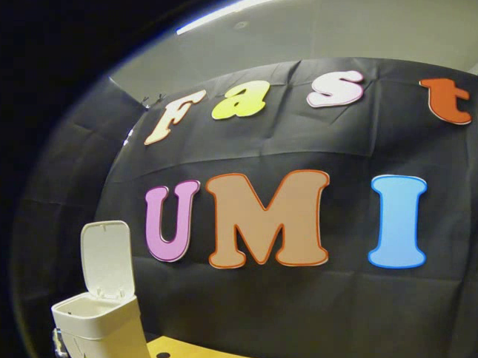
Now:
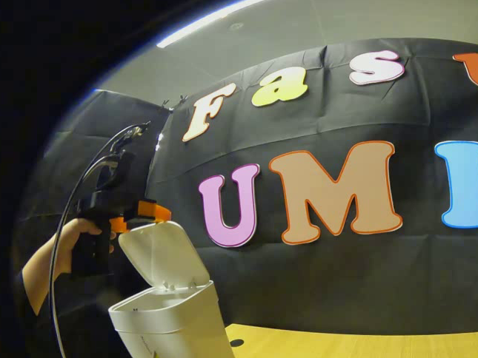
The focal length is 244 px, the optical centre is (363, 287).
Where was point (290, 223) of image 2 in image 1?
[217, 246]
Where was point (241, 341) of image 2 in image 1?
[168, 354]
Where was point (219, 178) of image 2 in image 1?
[164, 190]
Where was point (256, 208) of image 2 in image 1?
[190, 226]
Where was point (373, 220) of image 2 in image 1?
[297, 253]
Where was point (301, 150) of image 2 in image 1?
[239, 173]
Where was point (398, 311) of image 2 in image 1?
[315, 344]
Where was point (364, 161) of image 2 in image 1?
[298, 191]
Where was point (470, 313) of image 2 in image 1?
[389, 352]
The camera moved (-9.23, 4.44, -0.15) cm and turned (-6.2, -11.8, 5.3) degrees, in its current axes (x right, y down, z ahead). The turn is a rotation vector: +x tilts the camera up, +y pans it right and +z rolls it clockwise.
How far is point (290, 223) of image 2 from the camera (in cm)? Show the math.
Same point in image 1: (217, 246)
Lens distortion: too large to triangulate
Estimated depth ~ 71.3 cm
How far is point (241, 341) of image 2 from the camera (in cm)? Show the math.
Same point in image 1: (168, 354)
Lens distortion: too large to triangulate
Estimated depth ~ 78.4 cm
